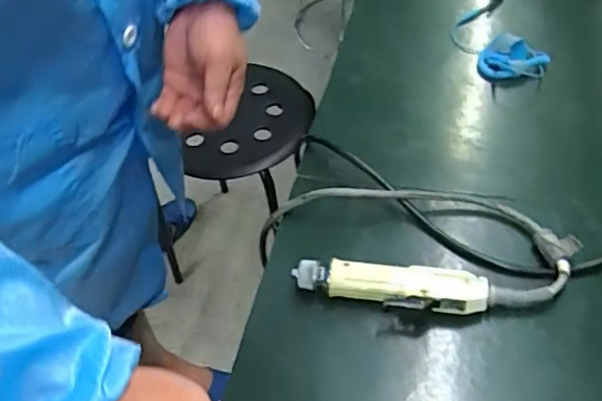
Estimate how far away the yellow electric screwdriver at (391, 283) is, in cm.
54.5
